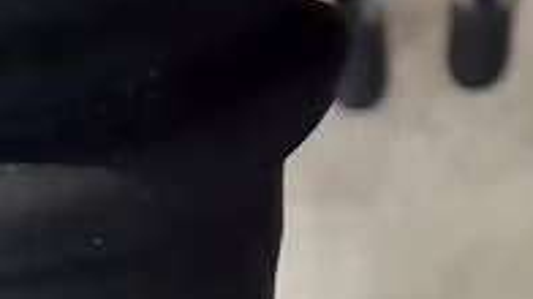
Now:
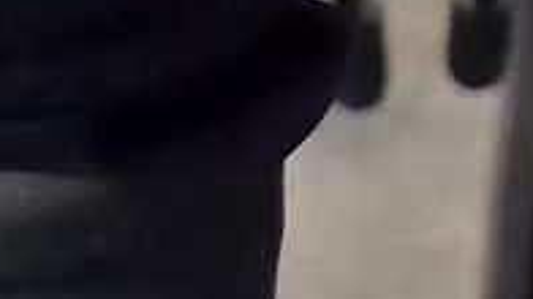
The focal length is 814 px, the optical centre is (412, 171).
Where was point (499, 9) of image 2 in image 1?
on the gripper
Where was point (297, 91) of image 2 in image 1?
on the gripper
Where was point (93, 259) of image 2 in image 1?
on the gripper
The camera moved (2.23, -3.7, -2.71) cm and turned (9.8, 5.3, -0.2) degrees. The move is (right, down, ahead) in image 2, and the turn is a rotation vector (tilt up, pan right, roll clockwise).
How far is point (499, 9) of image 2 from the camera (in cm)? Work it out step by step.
Same point in image 1: it moves with the camera, so can't triangulate
Depth by eye ≈ 16.6 cm
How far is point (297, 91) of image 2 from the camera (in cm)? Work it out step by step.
Same point in image 1: it moves with the camera, so can't triangulate
Depth by eye ≈ 6.9 cm
